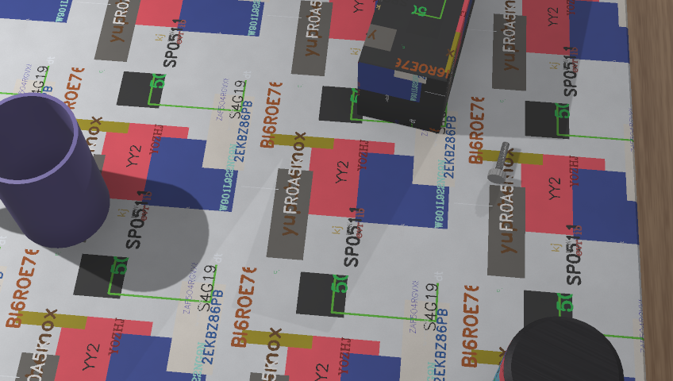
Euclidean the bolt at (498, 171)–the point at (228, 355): 253mm
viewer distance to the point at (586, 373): 612mm
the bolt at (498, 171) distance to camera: 786mm
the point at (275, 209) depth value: 788mm
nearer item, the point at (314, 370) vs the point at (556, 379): the point at (556, 379)
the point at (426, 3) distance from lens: 783mm
